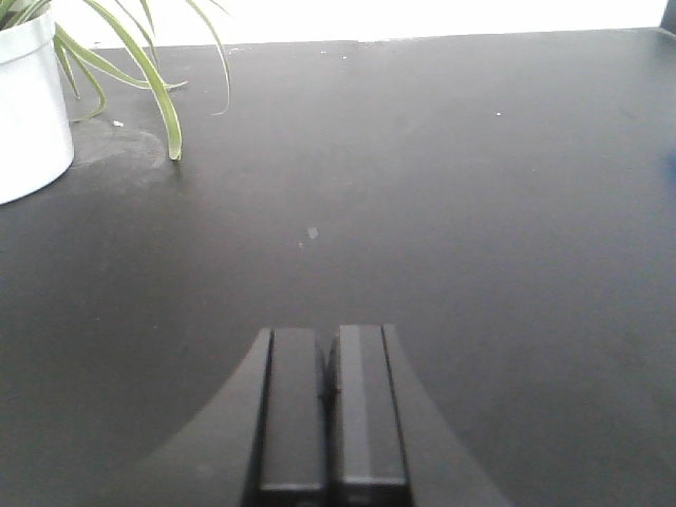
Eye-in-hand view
**Question:** Give me the range from the camera to the surface at x=162, y=183.
**Answer:** 44.5 cm

**Question:** Quick one: depth of the surface at x=180, y=183?
**Answer:** 44.5 cm

**Question:** distance from camera to the surface at x=166, y=222?
**Answer:** 39.9 cm

**Question:** Does the surface at x=304, y=383 lie farther from the camera than the surface at x=500, y=246?
**Answer:** no

**Question:** please estimate depth for the surface at x=390, y=287
**Answer:** 32.9 cm

